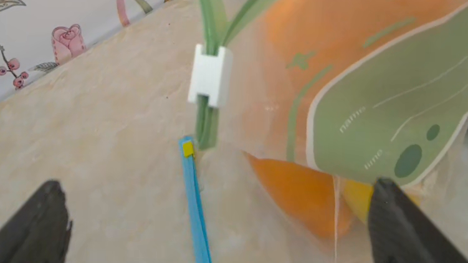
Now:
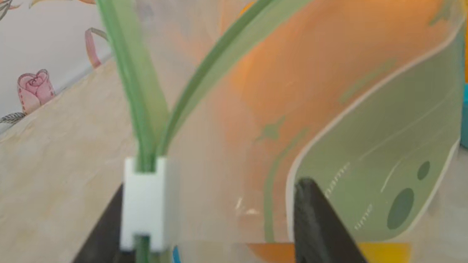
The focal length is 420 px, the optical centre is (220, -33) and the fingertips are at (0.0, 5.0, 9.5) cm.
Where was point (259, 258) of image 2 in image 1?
[278, 209]
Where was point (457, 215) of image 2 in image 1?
out of view
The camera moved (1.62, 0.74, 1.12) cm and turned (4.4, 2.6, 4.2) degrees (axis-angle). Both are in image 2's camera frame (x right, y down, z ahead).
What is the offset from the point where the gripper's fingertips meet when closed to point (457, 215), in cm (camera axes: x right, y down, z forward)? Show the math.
Same point in image 1: out of view, so can't triangulate
Depth ~ 27.5 cm
Right of the camera ~ 15.6 cm
Down from the camera ~ 15.2 cm
From the fingertips = (right, down, depth) - fingertips = (15.6, 15.2, 27.5) - (0.0, 5.0, 9.5) = (15.6, 10.2, 18.0) cm
Would the fingertips close on that exact spot? no
